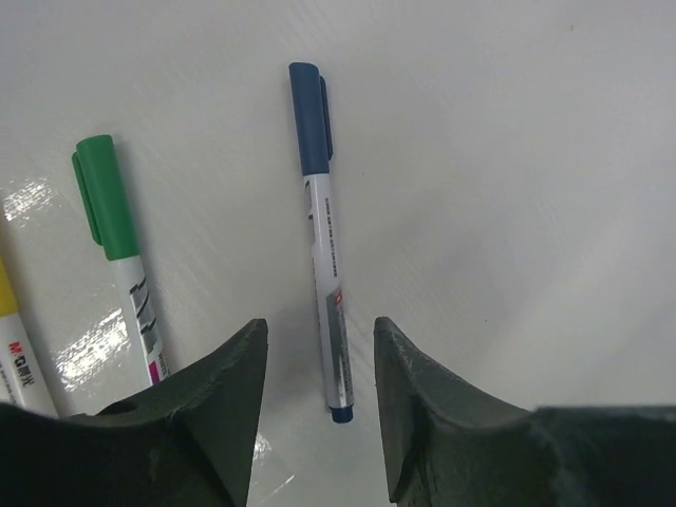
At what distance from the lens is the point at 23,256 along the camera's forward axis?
0.454ft

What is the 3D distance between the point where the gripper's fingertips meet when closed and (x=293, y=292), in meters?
0.023

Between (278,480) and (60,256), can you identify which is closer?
(60,256)

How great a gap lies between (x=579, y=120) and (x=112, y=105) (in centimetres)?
20.3

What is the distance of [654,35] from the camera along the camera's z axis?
0.206 meters

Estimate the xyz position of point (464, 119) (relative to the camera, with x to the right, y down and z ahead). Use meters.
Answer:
(0.053, -0.060, 0.180)

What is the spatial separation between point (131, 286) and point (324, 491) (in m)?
0.114

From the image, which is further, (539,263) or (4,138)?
(539,263)

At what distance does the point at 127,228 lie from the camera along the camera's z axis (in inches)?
5.52

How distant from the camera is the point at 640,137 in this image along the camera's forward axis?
0.208 meters

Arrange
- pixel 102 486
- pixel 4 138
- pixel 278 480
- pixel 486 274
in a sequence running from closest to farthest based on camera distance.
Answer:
1. pixel 102 486
2. pixel 4 138
3. pixel 278 480
4. pixel 486 274

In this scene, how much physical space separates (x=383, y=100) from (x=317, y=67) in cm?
3.0

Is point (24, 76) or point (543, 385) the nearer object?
point (24, 76)

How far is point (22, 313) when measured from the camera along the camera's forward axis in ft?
0.456

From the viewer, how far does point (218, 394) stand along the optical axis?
84 millimetres

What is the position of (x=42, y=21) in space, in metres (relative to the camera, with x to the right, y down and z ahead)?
(-0.101, -0.079, 0.136)

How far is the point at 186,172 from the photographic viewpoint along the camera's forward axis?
0.495 ft

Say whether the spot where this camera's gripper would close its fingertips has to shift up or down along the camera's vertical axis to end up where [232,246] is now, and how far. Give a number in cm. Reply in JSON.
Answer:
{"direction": "up", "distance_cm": 2.9}

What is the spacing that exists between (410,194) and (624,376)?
154mm

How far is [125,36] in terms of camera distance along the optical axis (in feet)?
0.469

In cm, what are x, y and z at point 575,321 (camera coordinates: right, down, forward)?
(11.5, 3.2, 20.3)

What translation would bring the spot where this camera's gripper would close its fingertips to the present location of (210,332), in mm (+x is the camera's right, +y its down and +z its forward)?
(-42, 4, 8)

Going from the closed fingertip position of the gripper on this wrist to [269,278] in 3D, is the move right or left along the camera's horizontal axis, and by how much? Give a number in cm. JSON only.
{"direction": "left", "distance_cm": 2.1}

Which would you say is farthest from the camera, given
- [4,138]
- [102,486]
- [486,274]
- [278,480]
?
[486,274]

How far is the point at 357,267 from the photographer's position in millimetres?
171

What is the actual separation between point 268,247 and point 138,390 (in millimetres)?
71

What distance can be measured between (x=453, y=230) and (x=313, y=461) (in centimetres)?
11.5
